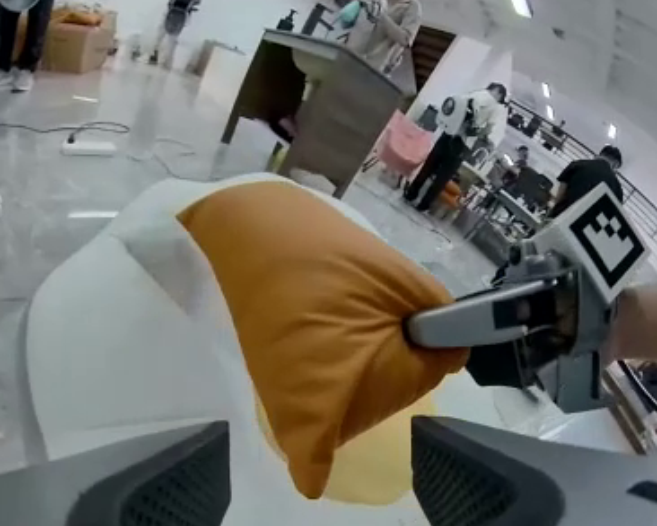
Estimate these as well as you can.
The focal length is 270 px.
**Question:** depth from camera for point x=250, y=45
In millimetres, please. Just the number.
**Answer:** 3927

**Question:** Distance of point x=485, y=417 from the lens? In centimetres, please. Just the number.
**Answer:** 52.1

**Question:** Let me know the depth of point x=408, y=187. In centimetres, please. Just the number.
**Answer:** 299.2

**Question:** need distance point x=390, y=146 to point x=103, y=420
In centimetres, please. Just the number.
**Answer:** 328.7

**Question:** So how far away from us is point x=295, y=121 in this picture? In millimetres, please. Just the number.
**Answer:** 1653

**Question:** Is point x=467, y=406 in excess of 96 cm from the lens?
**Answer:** no

